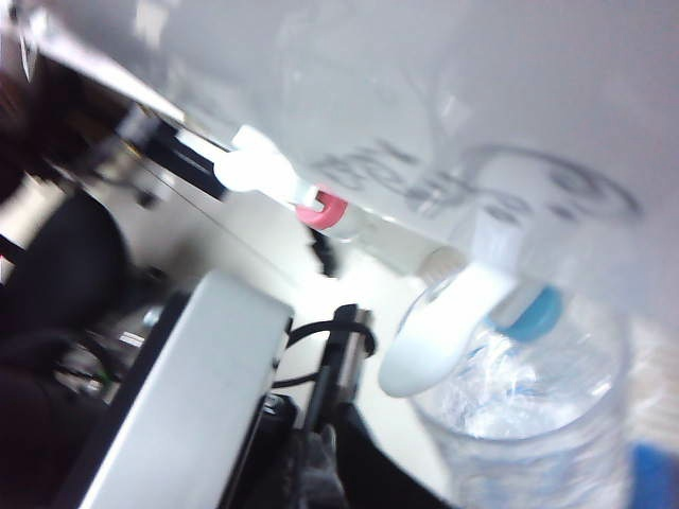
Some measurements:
Operator: Depth reading at the surface at column 38, row 282, in inches? Round it. Spell it out.
Robot: Forty-seven inches.
Operator: Is the surface at column 183, row 207 or is the surface at column 468, row 142 the farther one from the camera?
Robot: The surface at column 183, row 207.
Operator: What is the depth value of the surface at column 663, row 313, in inches? Round it. Spell it out.
Robot: Three inches.
Operator: How far away from the viewer does the surface at column 29, row 278 sit, in inches? Round it. Spell it out.
Robot: Forty-nine inches.
Operator: I'd like to know which is nearer the camera: the surface at column 144, row 234 or the surface at column 299, row 69.
Robot: The surface at column 299, row 69.
